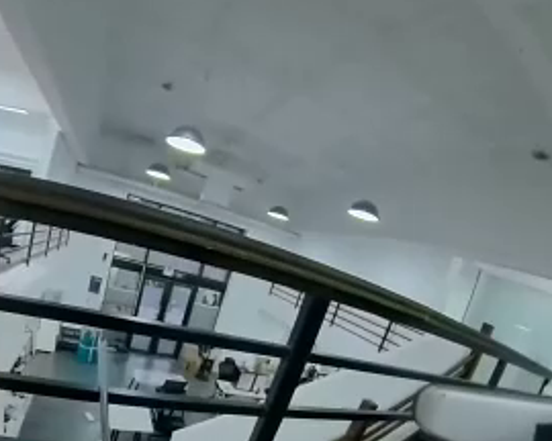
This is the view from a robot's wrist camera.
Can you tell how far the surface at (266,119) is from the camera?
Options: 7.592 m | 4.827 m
4.827 m

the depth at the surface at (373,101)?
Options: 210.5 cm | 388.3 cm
388.3 cm

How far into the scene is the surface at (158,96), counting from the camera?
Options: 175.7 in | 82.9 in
175.7 in

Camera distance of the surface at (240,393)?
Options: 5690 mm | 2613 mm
5690 mm

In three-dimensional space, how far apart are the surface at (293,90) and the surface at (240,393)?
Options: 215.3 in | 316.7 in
215.3 in

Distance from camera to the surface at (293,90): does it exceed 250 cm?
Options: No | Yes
Yes

